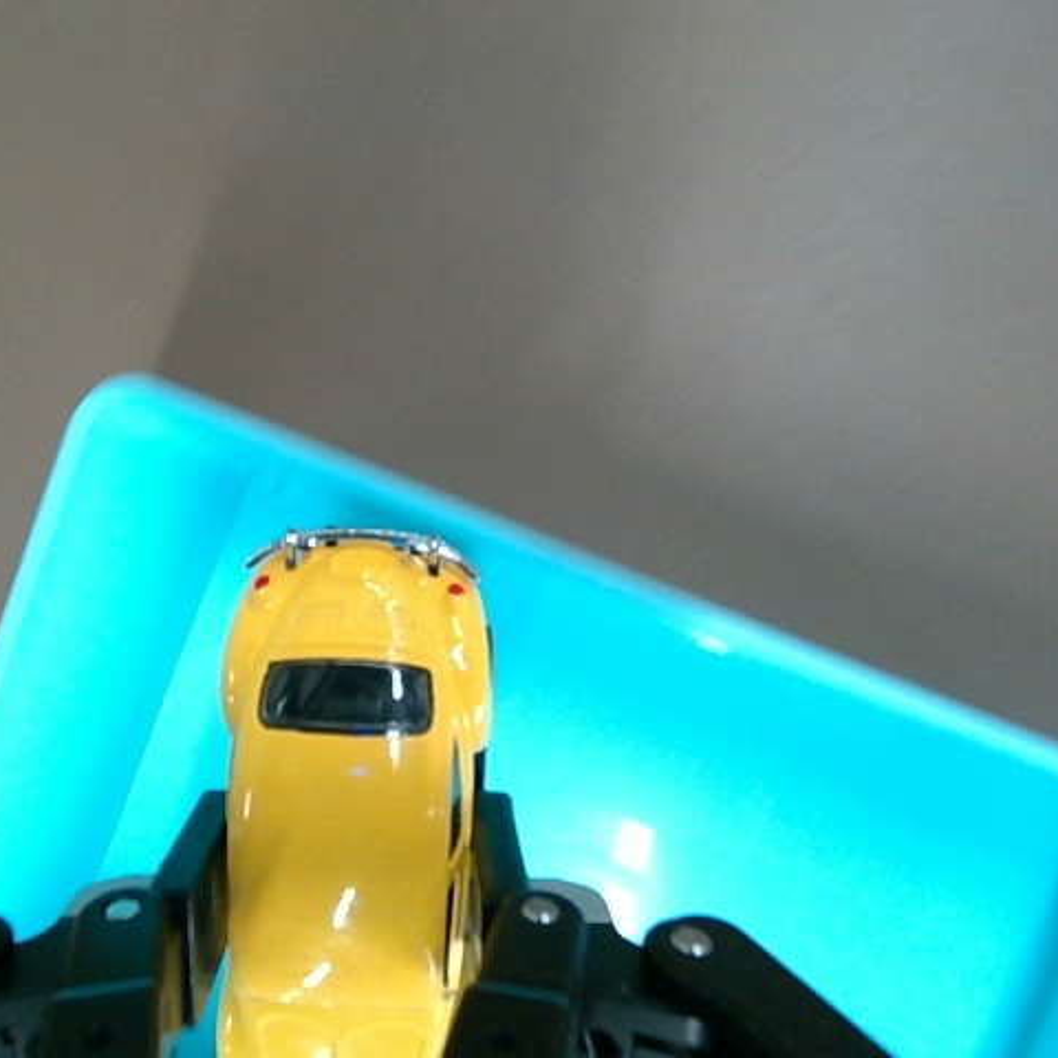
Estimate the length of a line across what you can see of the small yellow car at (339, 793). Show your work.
Actual span ≈ 3.8 cm
Edge pixels: (231, 792), (473, 795)
Span in the image = √((473 − 231)² + (795 − 792)²) = 242 px
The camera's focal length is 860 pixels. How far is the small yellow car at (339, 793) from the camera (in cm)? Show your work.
Depth = focal length × actual span ÷ span in the image = 860 × 3.8 ÷ 242 = 13.5 cm
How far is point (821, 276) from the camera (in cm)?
26.7
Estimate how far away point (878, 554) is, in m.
0.27
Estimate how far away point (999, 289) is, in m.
0.26
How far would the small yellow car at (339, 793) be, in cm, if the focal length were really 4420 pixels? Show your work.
Depth = focal length × actual span ÷ span in the image = 4420 × 3.8 ÷ 242 = 69.4 cm
